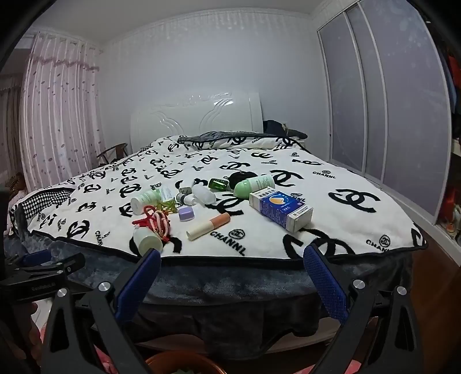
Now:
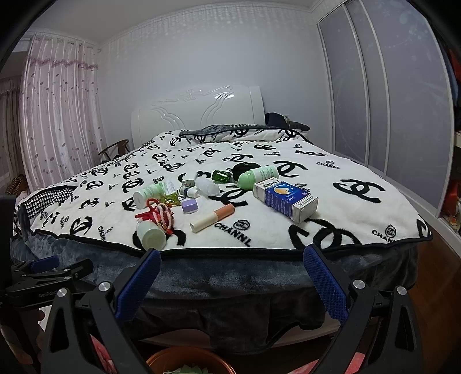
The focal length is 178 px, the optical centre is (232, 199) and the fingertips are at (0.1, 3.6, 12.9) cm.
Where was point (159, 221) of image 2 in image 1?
[155, 228]
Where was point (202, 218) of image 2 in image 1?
[198, 226]
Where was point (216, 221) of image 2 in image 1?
[211, 229]
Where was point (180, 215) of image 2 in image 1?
[177, 222]
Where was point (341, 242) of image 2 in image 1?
[335, 252]
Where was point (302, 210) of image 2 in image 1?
[296, 220]
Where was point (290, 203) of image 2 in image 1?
[285, 213]
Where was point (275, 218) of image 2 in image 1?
[270, 228]
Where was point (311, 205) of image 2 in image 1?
[305, 215]
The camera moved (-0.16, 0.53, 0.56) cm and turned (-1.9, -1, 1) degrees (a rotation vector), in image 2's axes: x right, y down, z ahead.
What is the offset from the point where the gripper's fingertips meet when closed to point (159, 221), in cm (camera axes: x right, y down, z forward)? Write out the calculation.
In image 1: (155, 228)
Lens distortion: small
Corrected for the turn = (155, 228) rotated by (1.9, 1, -1) degrees = (159, 223)
Shift in y = 223 - 221 = 2 px, too small to triangulate
Depth: about 27.7 cm
Right of the camera: about -12.2 cm
Down from the camera: about 3.6 cm
From the fingertips = (right, down, depth) - fingertips = (-12.2, 3.6, 27.7) - (0.1, 3.6, 12.9) = (-12.3, 0.0, 14.8) cm
Between the fingers? no
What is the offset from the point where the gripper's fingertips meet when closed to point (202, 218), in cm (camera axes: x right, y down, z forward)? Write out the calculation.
In image 1: (198, 226)
Lens distortion: small
Corrected for the turn = (198, 226) rotated by (1.9, 1, -1) degrees = (202, 220)
Shift in y = 220 - 218 = 2 px, too small to triangulate
Depth: about 29.0 cm
Right of the camera = (x - centre x) * depth / focal length = (202 - 232) * 29.0 / 178 = -4.9 cm
Down from the camera = (y - centre y) * depth / focal length = (218 - 199) * 29.0 / 178 = 3.1 cm
From the fingertips = (right, down, depth) - fingertips = (-4.9, 3.1, 29.0) - (0.1, 3.6, 12.9) = (-5.0, -0.5, 16.1) cm
Between the fingers? no
